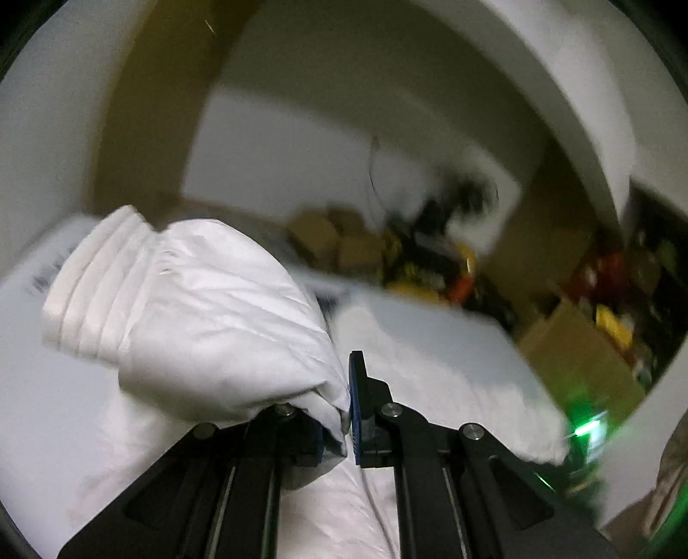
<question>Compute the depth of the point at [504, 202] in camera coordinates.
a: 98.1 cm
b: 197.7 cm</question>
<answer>b</answer>
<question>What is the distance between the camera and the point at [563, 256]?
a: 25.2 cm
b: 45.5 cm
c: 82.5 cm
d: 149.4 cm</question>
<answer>d</answer>
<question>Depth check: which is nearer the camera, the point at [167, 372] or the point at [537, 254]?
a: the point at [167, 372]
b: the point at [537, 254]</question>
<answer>a</answer>
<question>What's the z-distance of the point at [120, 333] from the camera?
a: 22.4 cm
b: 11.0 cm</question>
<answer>b</answer>
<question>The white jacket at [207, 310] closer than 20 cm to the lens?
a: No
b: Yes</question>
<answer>b</answer>
